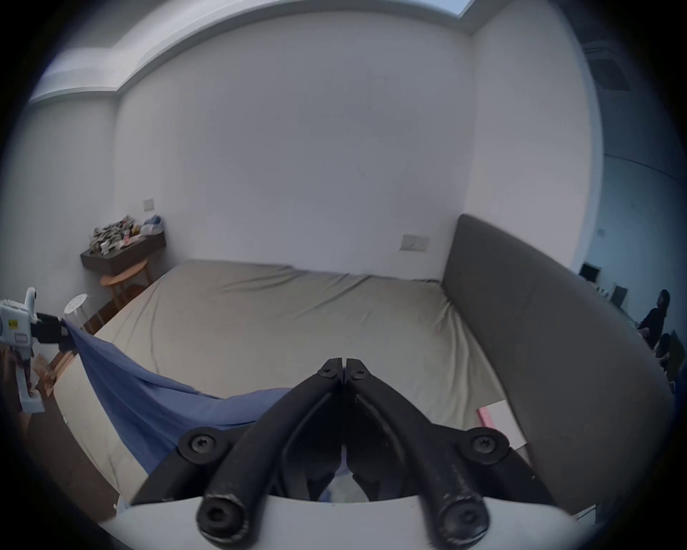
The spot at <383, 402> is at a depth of 68 mm.
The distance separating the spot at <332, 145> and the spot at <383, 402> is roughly 1240 mm.
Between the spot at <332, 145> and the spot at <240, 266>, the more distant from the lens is the spot at <240, 266>.
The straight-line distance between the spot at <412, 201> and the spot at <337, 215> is 470 mm.
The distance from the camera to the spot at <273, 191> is 1152 mm.
